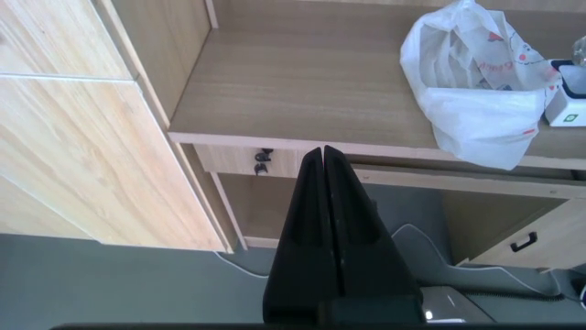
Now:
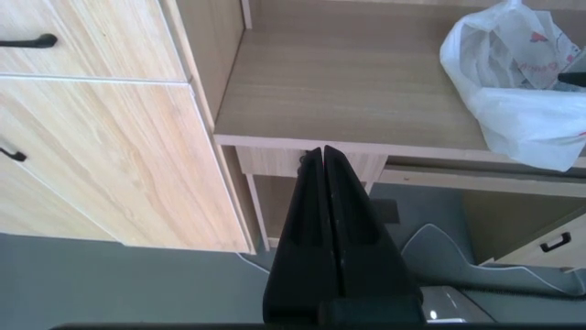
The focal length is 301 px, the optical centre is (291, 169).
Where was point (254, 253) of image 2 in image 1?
[231, 252]
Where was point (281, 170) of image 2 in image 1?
[242, 168]
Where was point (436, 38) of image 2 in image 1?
[398, 38]
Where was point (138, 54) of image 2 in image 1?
[80, 52]
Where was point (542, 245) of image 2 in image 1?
[512, 244]
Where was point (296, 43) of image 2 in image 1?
[260, 43]
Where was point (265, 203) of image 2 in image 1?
[238, 201]
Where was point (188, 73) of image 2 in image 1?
[133, 71]
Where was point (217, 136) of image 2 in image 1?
[172, 133]
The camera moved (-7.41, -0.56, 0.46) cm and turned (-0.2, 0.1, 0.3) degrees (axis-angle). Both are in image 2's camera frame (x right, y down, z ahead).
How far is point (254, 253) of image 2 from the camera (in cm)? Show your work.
Same point in image 1: (231, 252)
Lens distortion: small
With the camera's turn undone = (231, 252) rotated by (0.2, -0.1, -0.3) degrees = (231, 251)
Parallax in x = 231 - 254 = -23 px
Pixels from centre = 231 - 291 = -60 px
Depth = (focal length * move right - pixels from centre * move ahead) / parallax = (301 * (-7.41) - (-60) * 0.46) / (-23) = (-2230.41 - (-27.6)) / (-23) = -2202.81 / (-23) = 95.8 cm
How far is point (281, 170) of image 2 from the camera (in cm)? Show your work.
Same point in image 1: (242, 168)
Lens distortion: small
With the camera's turn undone = (242, 168) rotated by (0.2, -0.1, -0.3) degrees = (241, 167)
Parallax in x = 241 - 281 = -40 px
Pixels from centre = 241 - 291 = -50 px
Depth = (focal length * move right - pixels from centre * move ahead) / parallax = (301 * (-7.41) - (-50) * 0.46) / (-40) = (-2230.41 - (-23)) / (-40) = -2207.41 / (-40) = 55.2 cm
